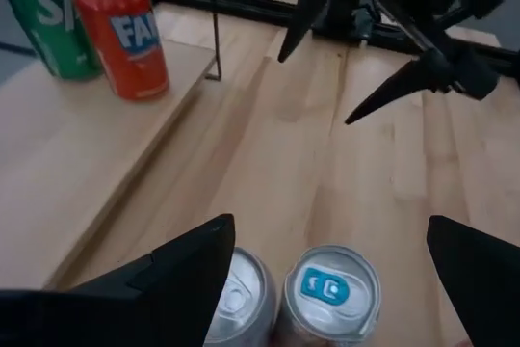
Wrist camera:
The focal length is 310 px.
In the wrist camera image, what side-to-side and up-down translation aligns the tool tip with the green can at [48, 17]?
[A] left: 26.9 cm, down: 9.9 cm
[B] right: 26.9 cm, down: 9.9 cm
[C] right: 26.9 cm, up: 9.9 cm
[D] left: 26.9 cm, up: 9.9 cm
[D] left: 26.9 cm, up: 9.9 cm
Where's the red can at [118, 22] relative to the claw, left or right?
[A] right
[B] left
[B] left
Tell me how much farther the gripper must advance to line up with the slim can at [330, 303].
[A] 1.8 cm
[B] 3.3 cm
[B] 3.3 cm
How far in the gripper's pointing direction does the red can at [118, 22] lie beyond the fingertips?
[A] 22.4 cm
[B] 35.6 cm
[A] 22.4 cm
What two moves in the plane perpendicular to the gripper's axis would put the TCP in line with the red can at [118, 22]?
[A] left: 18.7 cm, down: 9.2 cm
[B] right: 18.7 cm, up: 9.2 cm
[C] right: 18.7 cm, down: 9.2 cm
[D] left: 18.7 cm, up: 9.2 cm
[D] left: 18.7 cm, up: 9.2 cm
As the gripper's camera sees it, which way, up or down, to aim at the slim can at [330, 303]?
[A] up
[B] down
[B] down
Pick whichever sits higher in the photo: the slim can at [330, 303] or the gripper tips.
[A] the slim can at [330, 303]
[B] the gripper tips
[B] the gripper tips
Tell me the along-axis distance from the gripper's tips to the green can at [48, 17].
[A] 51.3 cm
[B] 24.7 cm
[B] 24.7 cm
